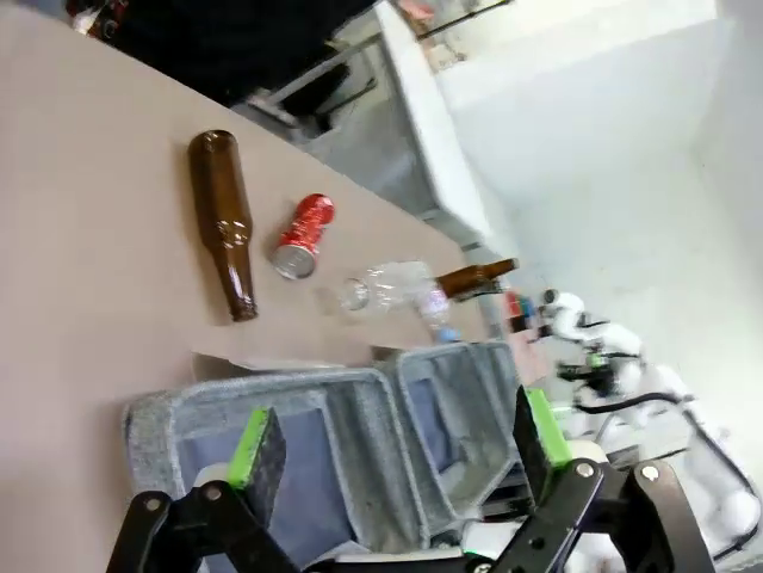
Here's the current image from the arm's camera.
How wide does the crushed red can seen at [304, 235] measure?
45 millimeters
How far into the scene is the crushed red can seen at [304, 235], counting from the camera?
494 millimeters
